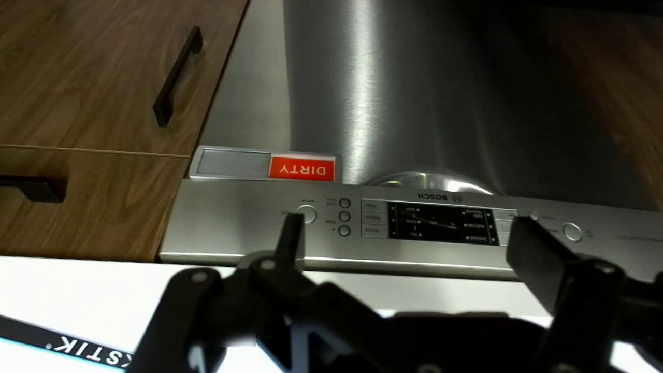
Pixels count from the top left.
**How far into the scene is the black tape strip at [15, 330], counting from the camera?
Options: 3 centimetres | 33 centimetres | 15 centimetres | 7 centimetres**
33 centimetres

